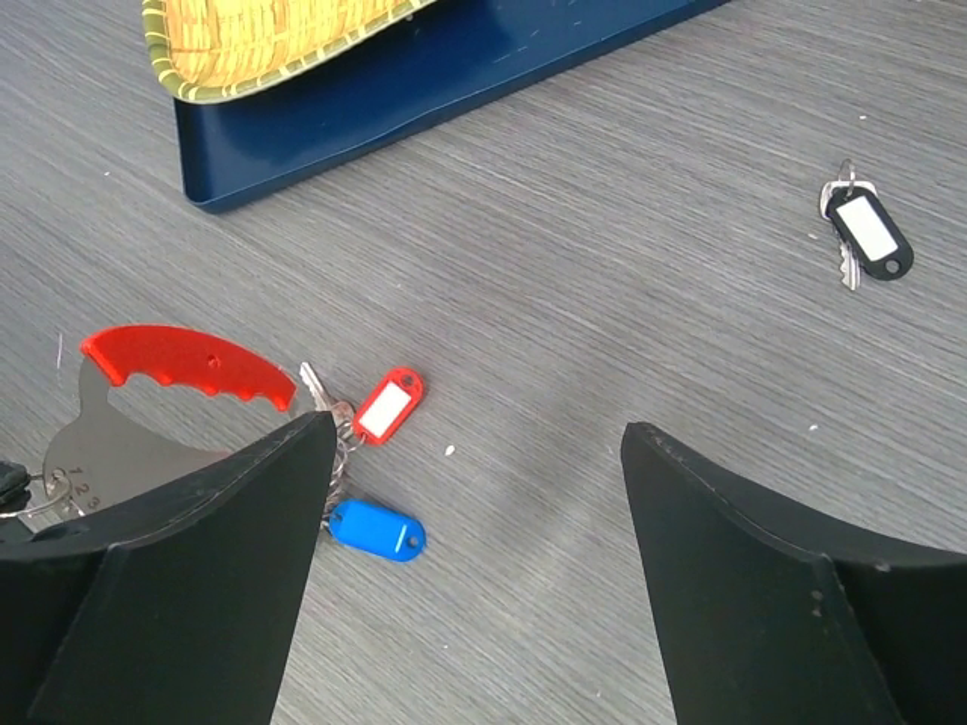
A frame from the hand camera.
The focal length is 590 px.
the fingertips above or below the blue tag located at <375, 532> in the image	Above.
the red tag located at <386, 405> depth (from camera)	307 mm.
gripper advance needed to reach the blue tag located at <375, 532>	41 mm.
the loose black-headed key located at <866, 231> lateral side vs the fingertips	Right.
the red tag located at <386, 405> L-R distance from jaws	Left: 49 mm.
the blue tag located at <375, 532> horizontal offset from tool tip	Left: 52 mm.
